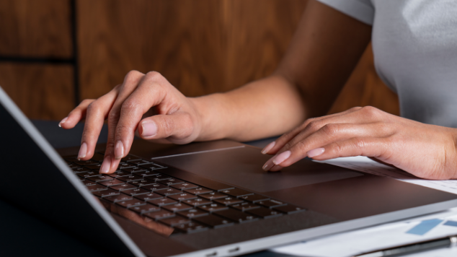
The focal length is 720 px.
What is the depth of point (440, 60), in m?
0.83
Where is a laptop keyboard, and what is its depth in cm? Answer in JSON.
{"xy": [174, 195], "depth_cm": 54.0}
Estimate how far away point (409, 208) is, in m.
0.52
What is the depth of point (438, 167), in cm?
63.3
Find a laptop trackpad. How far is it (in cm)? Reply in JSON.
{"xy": [252, 172], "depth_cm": 62.5}
